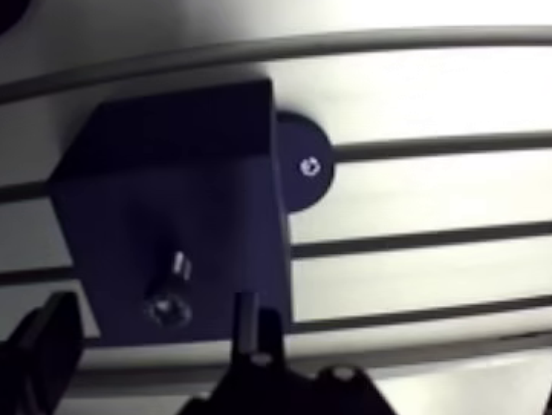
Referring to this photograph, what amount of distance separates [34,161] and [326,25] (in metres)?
0.144

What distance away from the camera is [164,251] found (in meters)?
0.195

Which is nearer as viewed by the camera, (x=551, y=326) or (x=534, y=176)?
(x=534, y=176)

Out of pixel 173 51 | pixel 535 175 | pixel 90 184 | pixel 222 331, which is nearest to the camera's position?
pixel 90 184

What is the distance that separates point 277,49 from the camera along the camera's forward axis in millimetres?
236

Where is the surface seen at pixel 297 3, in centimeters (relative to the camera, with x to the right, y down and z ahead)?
(0.9, -8.0, 22.1)

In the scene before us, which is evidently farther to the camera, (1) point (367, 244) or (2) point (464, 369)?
(2) point (464, 369)

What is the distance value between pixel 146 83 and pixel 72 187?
2.89 inches

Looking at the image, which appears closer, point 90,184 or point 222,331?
point 90,184

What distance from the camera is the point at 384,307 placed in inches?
11.86

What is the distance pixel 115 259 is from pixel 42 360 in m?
0.063

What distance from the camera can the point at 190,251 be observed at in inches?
7.68

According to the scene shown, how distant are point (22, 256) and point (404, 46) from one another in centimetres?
21.1

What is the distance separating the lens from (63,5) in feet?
0.715

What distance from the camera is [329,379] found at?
0.398 ft

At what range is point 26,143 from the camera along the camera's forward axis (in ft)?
0.820

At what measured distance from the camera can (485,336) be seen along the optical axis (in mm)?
317

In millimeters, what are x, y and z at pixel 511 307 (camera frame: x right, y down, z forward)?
(133, 54, 309)

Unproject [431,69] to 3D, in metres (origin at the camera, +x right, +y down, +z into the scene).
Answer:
(0.065, -0.058, 0.235)

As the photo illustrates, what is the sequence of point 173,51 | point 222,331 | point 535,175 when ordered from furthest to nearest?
1. point 535,175
2. point 173,51
3. point 222,331

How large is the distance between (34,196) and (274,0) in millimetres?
145

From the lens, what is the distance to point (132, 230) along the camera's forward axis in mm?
190

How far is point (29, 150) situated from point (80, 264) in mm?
85
